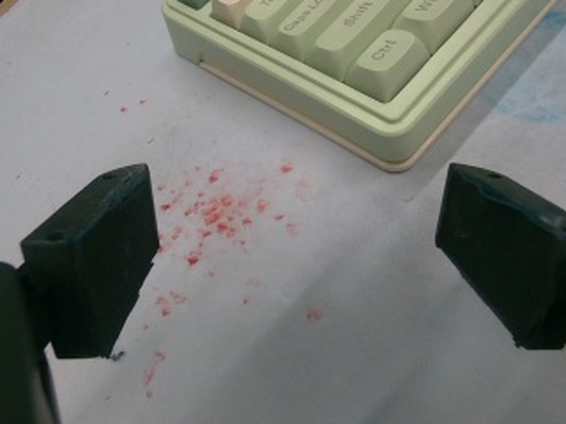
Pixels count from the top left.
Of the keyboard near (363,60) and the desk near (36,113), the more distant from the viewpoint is the desk.
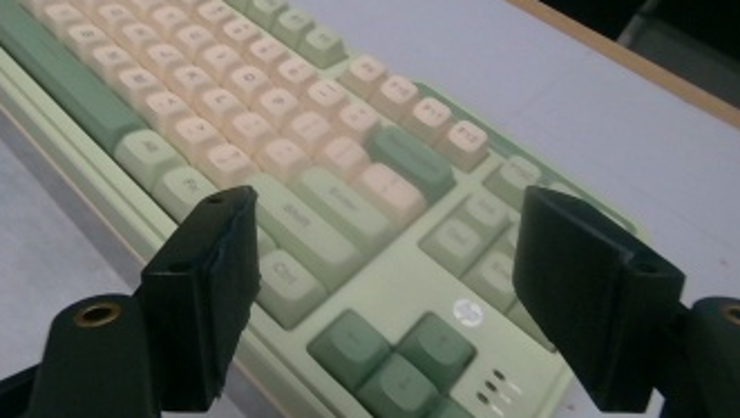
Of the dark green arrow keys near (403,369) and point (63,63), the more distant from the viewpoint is point (63,63).
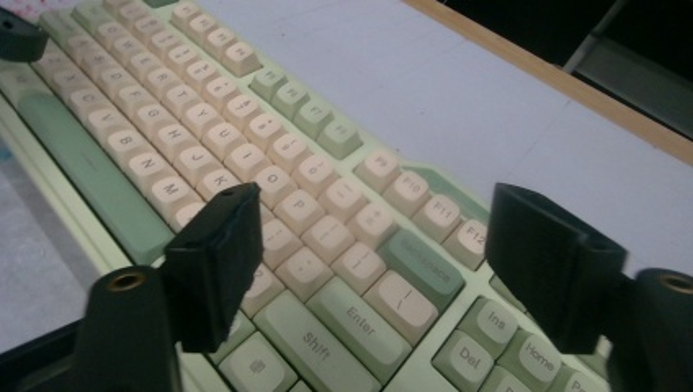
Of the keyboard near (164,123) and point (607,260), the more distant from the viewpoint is the keyboard near (164,123).
